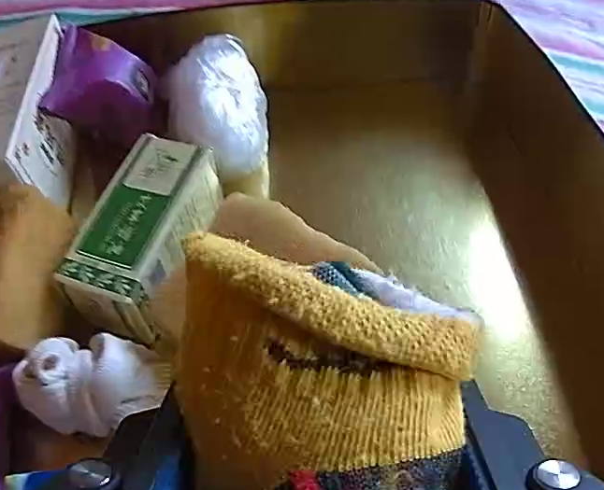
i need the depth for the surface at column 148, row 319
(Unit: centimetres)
18
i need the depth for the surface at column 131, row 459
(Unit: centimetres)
9
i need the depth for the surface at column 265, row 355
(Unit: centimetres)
9
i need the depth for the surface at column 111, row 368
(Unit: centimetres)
16
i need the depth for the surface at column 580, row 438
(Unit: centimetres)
18
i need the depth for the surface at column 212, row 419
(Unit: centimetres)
9
